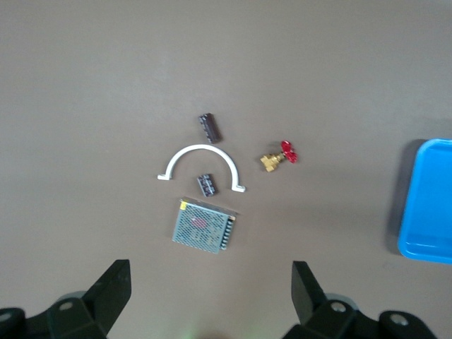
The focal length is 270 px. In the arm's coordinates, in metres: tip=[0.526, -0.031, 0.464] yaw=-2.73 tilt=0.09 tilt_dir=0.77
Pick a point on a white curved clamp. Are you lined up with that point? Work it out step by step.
White curved clamp: pixel (236, 187)
Where the gripper would land: (242, 174)
Gap right in the image: about -0.013 m
Gap up in the image: about -0.026 m
Image right, in the arm's axes = (cos(yaw), sin(yaw)) = (cos(-2.73), sin(-2.73)) = (-0.916, -0.400)
Image up, in the arm's axes = (-sin(yaw), cos(yaw)) = (0.400, -0.916)
Move = gap right * image right + gap up * image up = -0.013 * (-0.916, -0.400) + (-0.026) * (0.400, -0.916) = (0.002, 0.029) m
New position = tip + move = (0.526, -0.031) + (0.002, 0.029) = (0.528, -0.002) m
Length of the move = sqrt(0.002^2 + 0.029^2) = 0.029 m
Lined up (within 0.02 m)? 0.029 >= 0.02, so no
